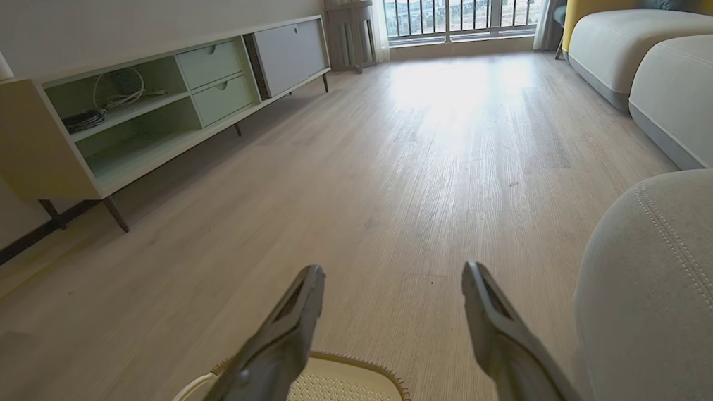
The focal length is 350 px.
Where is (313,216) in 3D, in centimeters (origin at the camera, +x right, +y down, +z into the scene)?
(-13.6, 5.3, 112.5)

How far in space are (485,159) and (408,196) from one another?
1.201ft

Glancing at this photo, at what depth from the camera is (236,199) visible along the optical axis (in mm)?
1338

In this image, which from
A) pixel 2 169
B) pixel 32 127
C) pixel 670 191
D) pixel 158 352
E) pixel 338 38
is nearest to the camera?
pixel 670 191

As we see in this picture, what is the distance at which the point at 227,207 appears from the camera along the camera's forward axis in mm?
1297

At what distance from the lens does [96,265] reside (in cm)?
110.9

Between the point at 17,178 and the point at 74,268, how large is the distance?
40.2 centimetres

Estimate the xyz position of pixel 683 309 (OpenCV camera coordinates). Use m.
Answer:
(0.274, 0.092, 0.259)

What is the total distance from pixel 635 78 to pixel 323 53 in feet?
6.296

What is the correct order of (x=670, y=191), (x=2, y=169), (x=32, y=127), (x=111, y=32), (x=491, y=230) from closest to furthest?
(x=670, y=191), (x=491, y=230), (x=32, y=127), (x=2, y=169), (x=111, y=32)

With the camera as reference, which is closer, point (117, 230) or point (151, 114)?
point (117, 230)

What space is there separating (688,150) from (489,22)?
9.634 feet

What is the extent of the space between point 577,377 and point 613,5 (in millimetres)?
2474

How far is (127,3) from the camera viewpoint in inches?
60.41

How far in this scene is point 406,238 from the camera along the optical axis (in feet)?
3.082

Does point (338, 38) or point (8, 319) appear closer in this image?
point (8, 319)

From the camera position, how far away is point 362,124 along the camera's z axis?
1.881 m

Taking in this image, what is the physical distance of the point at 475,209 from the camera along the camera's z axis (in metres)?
0.995

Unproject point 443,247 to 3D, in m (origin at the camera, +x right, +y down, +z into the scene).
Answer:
(0.222, 0.121, 0.871)

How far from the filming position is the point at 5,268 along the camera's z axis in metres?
1.191

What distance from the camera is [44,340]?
0.853 meters

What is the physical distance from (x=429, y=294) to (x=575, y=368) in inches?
11.93

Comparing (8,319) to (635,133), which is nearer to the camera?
(8,319)
